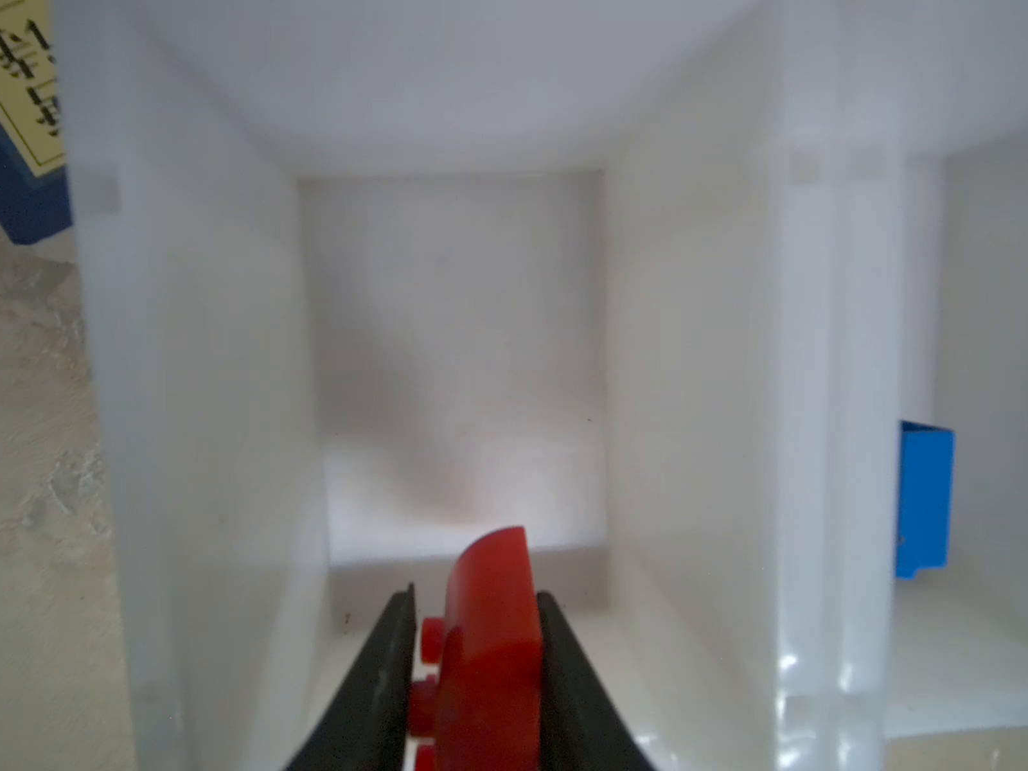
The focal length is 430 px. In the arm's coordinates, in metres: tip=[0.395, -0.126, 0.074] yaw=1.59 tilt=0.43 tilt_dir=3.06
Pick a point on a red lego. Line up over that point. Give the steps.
Red lego: pixel (491, 642)
Where the gripper would land: (473, 624)
Gap right in the image ≈ 0.002 m
Gap up in the image ≈ 0.010 m (as if seen from straight overhead; perspective puts the point's pixel below the landing spot)
Image right, in the arm's axes = (cos(yaw), sin(yaw)) = (cos(1.59), sin(1.59)) = (-0.019, 1.000)
Image up, in the arm's axes = (-sin(yaw), cos(yaw)) = (-1.000, -0.019)
Move = gap right × image right + gap up × image up = 0.002 × (-0.019, 1.000) + 0.010 × (-1.000, -0.019) = (-0.010, 0.002) m
Target = tip + move = (0.395, -0.126) + (-0.010, 0.002) = (0.385, -0.124) m
Length of the move = √((-0.010)² + 0.002²) = 0.010 m
Lined up before the move (within 0.02 m)? 0.010 < 0.02, so yes
